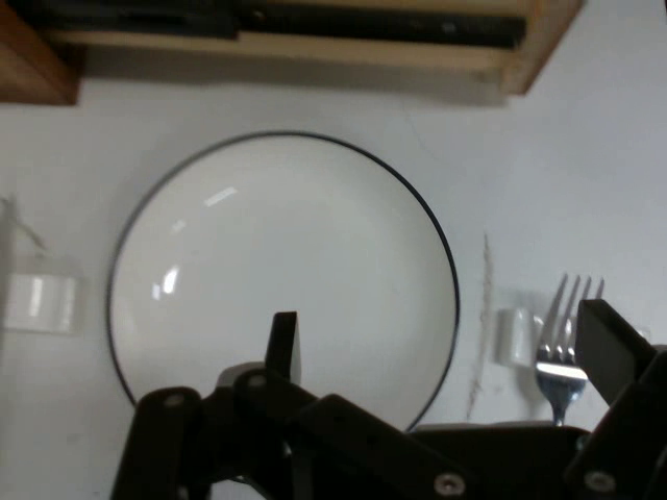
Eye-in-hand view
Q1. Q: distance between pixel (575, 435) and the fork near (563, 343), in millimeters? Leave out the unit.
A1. 251

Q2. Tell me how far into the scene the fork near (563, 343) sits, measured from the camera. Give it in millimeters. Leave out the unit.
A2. 346

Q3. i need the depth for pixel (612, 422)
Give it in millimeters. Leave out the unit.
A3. 107

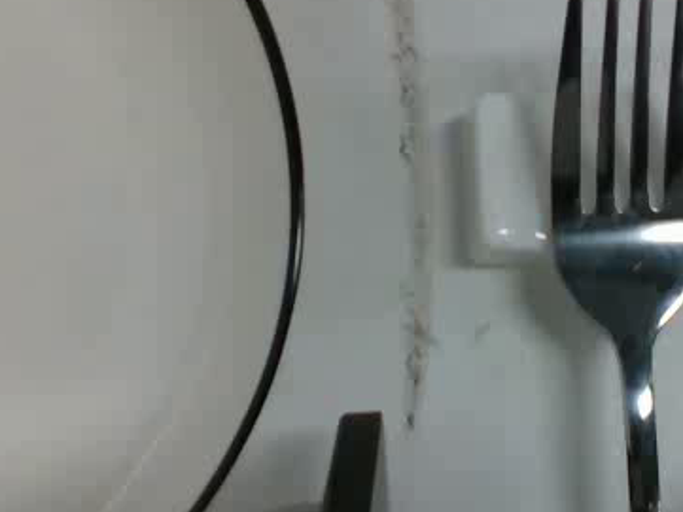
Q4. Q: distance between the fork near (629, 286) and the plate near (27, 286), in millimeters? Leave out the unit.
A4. 117

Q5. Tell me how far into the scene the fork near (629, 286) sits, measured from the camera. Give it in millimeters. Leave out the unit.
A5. 217

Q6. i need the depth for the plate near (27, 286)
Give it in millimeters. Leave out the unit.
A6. 231

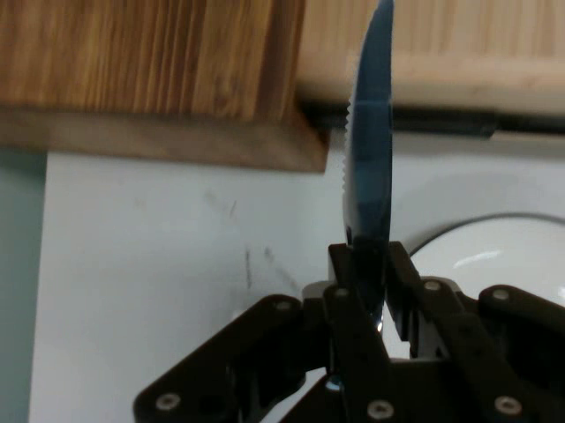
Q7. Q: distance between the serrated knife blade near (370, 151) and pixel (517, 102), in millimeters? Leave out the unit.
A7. 155

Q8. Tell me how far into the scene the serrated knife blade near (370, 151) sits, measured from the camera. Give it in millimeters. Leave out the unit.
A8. 164

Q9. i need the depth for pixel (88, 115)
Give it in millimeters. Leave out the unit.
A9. 299

